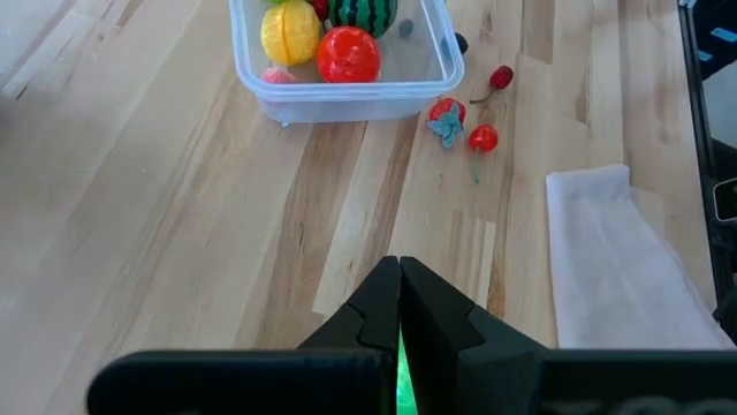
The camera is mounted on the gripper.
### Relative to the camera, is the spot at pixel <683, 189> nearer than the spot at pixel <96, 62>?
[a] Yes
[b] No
[b]

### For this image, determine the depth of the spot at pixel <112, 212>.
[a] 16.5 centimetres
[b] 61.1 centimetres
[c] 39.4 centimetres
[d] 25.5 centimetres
[d]

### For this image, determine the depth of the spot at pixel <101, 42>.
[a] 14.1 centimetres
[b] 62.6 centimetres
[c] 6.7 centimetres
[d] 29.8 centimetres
[d]

